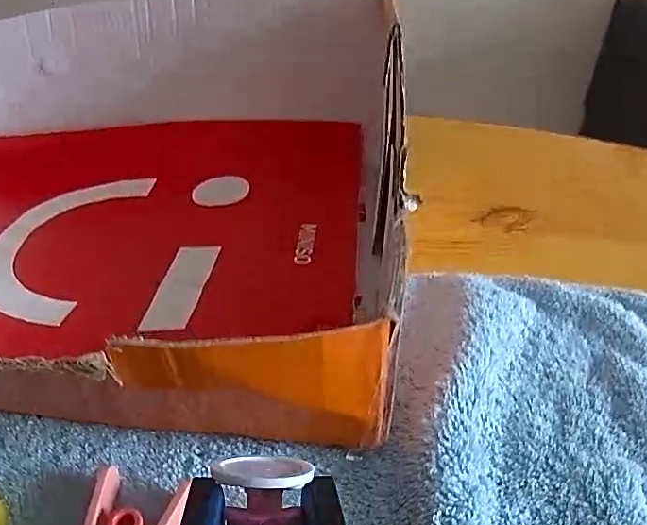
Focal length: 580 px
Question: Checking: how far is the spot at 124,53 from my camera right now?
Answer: 33.1 centimetres

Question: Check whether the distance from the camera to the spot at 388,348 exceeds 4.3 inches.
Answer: Yep

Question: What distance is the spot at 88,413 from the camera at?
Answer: 17.4 centimetres

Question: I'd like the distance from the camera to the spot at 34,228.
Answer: 28.0 centimetres

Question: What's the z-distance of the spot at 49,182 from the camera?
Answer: 31.3 centimetres

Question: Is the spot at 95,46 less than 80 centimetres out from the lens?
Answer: Yep

